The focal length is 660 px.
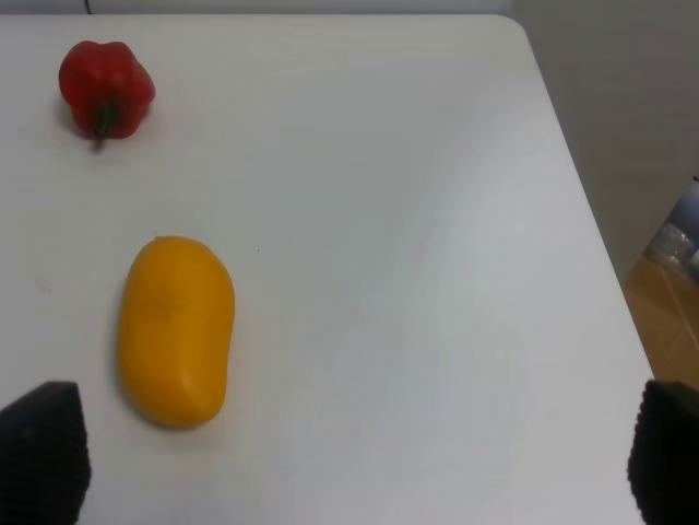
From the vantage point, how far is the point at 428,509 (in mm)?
359

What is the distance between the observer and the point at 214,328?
378 mm

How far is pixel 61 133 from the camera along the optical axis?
1.756ft

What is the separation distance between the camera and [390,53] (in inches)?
24.23

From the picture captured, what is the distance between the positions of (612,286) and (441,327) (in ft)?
0.403

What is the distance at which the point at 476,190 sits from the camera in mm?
507

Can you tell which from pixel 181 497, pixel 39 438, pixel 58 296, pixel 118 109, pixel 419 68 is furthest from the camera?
pixel 419 68

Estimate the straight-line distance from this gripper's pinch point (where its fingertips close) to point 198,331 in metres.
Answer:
0.264

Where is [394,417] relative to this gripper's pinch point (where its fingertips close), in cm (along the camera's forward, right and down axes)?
(27.2, 2.4, 5.9)

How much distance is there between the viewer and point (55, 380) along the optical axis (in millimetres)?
402

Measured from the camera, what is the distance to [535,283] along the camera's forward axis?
453 millimetres

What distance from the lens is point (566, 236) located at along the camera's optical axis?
47.8 cm

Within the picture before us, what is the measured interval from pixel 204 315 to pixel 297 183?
0.551 ft

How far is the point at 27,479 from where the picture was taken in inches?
3.81

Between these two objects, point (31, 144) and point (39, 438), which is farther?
point (31, 144)

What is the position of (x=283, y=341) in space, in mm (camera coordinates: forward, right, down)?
(422, -41, 48)

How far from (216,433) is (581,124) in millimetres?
598

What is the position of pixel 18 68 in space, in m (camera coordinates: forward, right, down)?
(0.590, -0.292, -0.176)

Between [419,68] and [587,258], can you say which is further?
[419,68]

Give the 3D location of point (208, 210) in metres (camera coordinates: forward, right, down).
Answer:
(0.488, -0.103, -0.042)

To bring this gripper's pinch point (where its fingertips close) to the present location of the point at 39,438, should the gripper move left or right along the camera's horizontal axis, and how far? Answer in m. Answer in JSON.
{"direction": "left", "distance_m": 0.051}

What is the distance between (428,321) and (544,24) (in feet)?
1.330

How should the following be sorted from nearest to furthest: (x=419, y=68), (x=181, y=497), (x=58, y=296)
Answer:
(x=181, y=497) → (x=58, y=296) → (x=419, y=68)

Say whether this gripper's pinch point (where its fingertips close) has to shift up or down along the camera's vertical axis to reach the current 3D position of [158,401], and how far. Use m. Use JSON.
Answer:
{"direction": "down", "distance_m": 0.042}

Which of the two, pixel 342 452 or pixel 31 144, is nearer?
pixel 342 452

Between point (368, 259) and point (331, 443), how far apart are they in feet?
0.452

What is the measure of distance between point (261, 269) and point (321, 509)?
16.8cm
